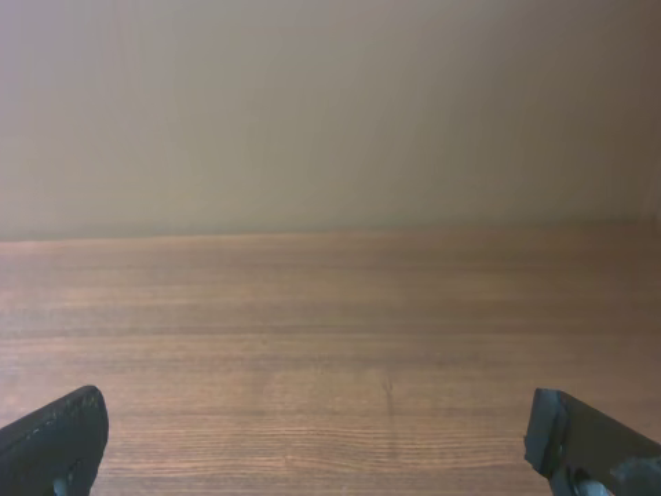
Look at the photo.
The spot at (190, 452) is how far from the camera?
305 mm
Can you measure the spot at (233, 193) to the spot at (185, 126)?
109 mm
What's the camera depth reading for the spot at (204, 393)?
357 mm
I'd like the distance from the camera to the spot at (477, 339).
413 mm
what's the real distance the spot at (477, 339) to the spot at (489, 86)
344 mm
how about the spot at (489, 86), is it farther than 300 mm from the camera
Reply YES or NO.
YES
